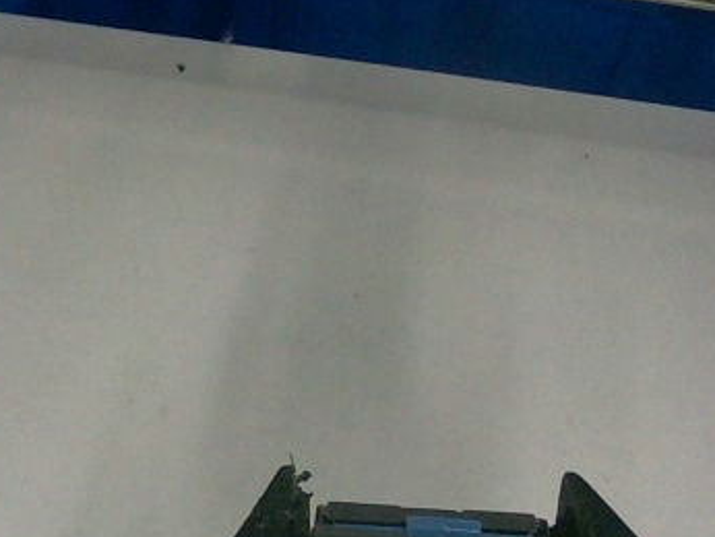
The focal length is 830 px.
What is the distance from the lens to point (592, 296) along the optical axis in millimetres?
347

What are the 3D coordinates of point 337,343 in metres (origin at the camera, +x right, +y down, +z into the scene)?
(-0.008, 0.030, 0.325)

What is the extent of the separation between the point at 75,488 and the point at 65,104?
21.0 centimetres

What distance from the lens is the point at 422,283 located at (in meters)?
0.347

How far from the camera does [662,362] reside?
0.327 m

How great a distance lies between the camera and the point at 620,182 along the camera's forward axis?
39.3 cm

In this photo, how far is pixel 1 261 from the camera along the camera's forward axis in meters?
0.346

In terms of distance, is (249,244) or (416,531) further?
(249,244)

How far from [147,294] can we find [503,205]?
0.163 meters

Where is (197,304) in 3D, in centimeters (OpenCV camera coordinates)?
(-6.5, 1.5, 33.4)

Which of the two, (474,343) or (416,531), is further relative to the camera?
(474,343)

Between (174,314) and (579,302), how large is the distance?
16.7 cm

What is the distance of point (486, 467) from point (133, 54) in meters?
0.285

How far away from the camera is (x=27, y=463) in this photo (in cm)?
28.6

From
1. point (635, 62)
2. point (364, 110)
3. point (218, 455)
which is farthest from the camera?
point (635, 62)

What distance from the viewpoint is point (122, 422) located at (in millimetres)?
299

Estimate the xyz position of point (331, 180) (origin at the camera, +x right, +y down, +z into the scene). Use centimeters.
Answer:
(-1.2, -4.0, 38.4)

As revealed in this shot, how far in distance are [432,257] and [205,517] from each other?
0.147 metres

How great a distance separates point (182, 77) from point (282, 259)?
5.28 inches

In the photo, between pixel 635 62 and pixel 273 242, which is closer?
pixel 273 242

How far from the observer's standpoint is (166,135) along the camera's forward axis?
39.9 centimetres

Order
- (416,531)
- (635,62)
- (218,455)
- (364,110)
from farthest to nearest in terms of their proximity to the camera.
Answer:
1. (635,62)
2. (364,110)
3. (218,455)
4. (416,531)

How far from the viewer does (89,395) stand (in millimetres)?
305
